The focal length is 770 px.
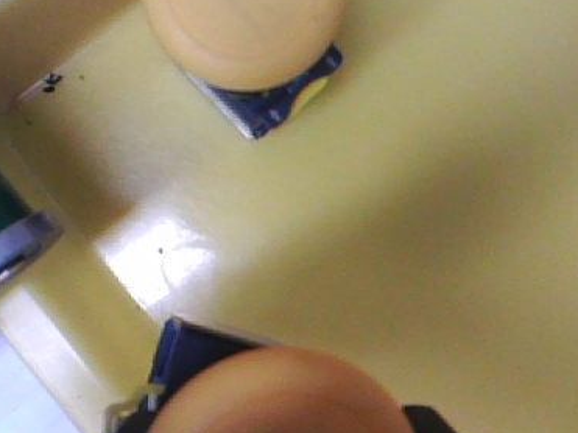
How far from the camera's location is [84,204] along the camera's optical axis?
0.218 m

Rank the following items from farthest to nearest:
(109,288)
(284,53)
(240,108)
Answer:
(109,288) > (240,108) > (284,53)

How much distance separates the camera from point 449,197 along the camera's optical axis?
0.224m

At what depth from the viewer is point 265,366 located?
0.098m

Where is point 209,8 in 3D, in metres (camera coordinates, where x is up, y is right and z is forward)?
(0.038, -0.015, 0.144)

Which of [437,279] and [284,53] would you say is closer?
[284,53]

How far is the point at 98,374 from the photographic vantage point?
191 millimetres

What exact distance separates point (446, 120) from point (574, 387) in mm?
87

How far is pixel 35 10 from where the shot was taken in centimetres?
19.6

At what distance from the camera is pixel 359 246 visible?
0.222 metres

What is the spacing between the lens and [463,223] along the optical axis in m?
0.225

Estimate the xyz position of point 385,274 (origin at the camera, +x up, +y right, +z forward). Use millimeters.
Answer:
(-17, 28, 223)

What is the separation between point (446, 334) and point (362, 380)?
5.13 inches

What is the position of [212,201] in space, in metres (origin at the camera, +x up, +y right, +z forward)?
(0.004, -0.022, 0.220)

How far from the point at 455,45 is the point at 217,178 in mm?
79

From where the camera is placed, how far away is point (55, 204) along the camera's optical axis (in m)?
0.216

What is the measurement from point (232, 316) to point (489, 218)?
80 mm

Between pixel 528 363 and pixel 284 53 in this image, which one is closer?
pixel 284 53

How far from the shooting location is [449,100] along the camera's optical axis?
0.739 ft

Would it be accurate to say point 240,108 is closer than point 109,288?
Yes

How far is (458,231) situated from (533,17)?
65 millimetres

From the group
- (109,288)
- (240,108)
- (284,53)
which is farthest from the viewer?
(109,288)

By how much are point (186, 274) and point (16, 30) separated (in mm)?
78
